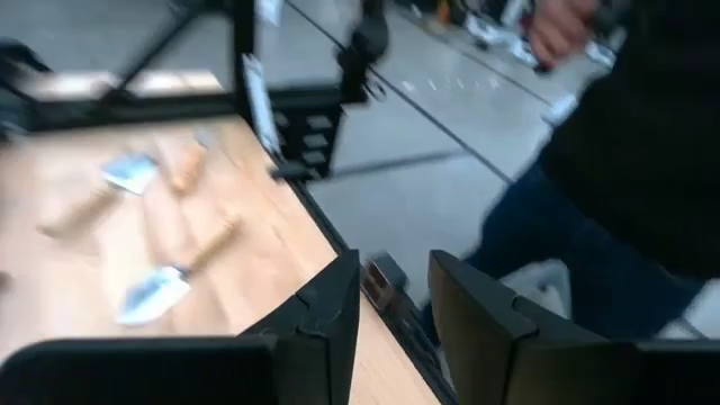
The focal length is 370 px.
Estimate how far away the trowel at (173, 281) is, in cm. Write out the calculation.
Real span ≈ 14.2 cm
Endpoints: (118, 322), (231, 239)
Span in the image = √((231 − 118)² + (322 − 239)²) = 140 px
Distance from the camera = focal length × real span ÷ span in the image = 370 × 14.2 ÷ 140 = 37.5 cm
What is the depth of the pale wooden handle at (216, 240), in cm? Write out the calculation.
Real span ≈ 8.3 cm
Endpoints: (189, 269), (239, 218)
Span in the image = √((239 − 189)² + (269 − 218)²) = 71 px
Distance from the camera = focal length × real span ÷ span in the image = 370 × 8.3 ÷ 71 = 43.3 cm
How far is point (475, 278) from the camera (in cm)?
8.3
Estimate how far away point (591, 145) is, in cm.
62.5
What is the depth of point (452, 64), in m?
4.098
